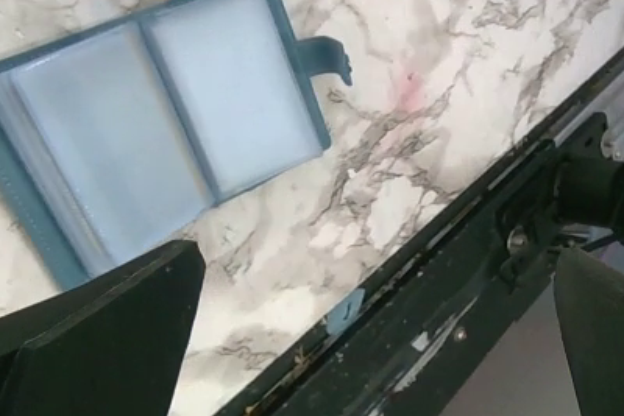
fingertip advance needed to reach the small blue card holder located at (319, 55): 18.9cm
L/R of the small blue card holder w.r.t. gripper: left
